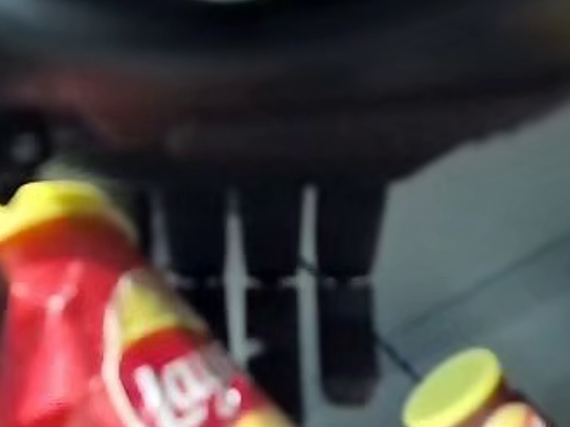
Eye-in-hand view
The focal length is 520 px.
What is the distance between the camera and pixel [541, 148] (meters)? Answer in a sentence.
=> It's about 0.342 m away.
What is the distance between the camera and pixel [179, 23] (meters)? Answer in a sentence.
=> It's about 0.052 m away.
What is the distance between the camera and pixel [407, 350] (meters)? Answer in a sentence.
=> It's about 0.460 m away.
What is the distance between the camera and pixel [532, 142] (meters)? Answer in a sentence.
=> It's about 0.343 m away.
What is the distance between the camera and pixel [130, 365] (meters)? Answer in a sentence.
=> It's about 0.074 m away.
What is the distance between the camera and pixel [93, 276] (meters)? Answer in a sentence.
=> It's about 0.081 m away.
